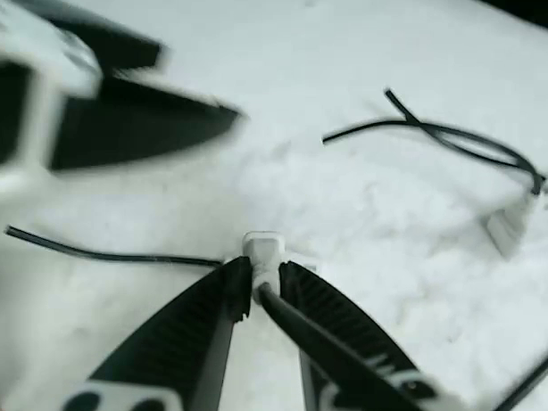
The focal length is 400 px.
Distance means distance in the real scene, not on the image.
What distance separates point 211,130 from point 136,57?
0.169 ft

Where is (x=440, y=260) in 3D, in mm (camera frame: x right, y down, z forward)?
(101, 33, 241)

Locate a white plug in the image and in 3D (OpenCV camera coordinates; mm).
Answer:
(261, 248), at (-4, 15, 142)

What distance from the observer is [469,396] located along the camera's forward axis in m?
0.20

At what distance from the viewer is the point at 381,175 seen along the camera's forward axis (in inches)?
10.81

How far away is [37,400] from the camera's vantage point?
203 mm

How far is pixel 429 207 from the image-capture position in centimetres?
26.1

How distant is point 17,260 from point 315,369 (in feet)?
0.74

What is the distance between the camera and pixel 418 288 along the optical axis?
23.2 cm

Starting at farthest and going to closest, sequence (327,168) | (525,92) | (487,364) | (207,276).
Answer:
(525,92) → (327,168) → (487,364) → (207,276)

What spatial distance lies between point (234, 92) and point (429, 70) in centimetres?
16.0

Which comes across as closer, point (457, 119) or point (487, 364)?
point (487, 364)

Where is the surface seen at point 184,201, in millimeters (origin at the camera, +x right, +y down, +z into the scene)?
(-59, -2, 265)

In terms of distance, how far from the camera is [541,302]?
22.7 centimetres

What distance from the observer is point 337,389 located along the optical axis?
77 millimetres

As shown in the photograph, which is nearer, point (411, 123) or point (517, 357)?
point (517, 357)

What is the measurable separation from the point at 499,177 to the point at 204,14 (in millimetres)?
282

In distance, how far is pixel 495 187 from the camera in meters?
0.27
